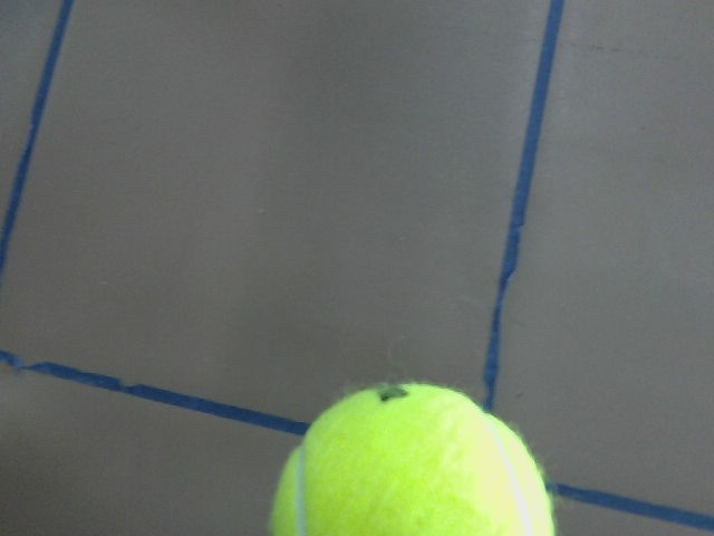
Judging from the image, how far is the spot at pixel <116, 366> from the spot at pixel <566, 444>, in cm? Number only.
34

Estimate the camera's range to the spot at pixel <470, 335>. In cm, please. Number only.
37

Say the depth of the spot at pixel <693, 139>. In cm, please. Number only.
37

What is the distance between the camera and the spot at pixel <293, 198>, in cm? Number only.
40

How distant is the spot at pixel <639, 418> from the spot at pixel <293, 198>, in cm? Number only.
29

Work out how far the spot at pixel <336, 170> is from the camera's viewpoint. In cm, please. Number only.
40

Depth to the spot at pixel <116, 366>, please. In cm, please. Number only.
40

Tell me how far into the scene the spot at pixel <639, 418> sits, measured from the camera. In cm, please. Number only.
35

